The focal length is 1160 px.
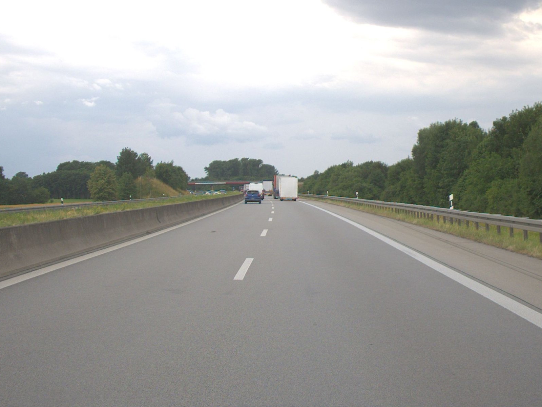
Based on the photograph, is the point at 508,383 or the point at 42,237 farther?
the point at 42,237

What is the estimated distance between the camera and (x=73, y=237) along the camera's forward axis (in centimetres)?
2573

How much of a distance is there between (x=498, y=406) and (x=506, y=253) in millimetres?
18634

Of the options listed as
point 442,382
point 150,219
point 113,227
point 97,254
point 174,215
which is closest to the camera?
point 442,382

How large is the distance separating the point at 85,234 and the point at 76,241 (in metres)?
1.36

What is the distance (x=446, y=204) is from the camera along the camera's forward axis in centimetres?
4914

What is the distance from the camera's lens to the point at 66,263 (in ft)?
74.8

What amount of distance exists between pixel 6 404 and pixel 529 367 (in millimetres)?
4339

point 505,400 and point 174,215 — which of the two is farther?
point 174,215

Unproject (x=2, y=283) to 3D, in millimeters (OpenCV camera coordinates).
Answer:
(-4167, 1234, 18070)

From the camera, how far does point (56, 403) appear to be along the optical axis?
8217 millimetres

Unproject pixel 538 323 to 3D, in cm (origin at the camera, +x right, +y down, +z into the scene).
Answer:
(301, 134, 1302)

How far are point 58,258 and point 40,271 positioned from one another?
2768 millimetres

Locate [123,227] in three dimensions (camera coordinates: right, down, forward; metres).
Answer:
(-4.17, 0.66, 32.75)

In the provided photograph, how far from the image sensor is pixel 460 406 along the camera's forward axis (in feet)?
26.3

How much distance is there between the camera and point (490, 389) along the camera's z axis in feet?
28.8

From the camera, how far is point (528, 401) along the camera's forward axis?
834 cm

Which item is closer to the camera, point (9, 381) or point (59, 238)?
point (9, 381)

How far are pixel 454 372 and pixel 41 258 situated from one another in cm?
1380

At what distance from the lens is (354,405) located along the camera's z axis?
8042mm

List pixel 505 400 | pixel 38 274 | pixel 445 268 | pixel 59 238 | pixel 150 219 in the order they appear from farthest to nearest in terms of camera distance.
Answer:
pixel 150 219 > pixel 59 238 > pixel 445 268 > pixel 38 274 > pixel 505 400

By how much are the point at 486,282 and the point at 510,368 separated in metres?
8.76

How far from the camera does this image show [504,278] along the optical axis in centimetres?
1949
